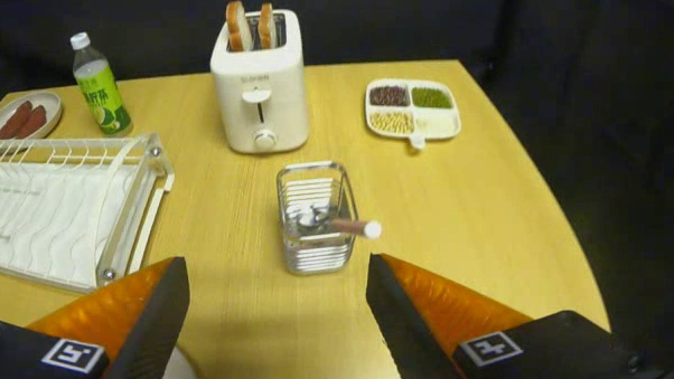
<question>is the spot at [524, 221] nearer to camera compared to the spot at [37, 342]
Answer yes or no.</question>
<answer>No</answer>
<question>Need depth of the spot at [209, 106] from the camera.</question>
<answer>600 millimetres</answer>
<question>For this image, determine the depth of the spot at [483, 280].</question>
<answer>380 millimetres</answer>
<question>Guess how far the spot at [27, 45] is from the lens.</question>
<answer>581 millimetres</answer>
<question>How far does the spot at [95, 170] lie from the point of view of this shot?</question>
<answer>463 millimetres</answer>
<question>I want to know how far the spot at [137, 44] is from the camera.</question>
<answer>659 millimetres</answer>
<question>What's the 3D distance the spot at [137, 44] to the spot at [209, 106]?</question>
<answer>295 millimetres</answer>
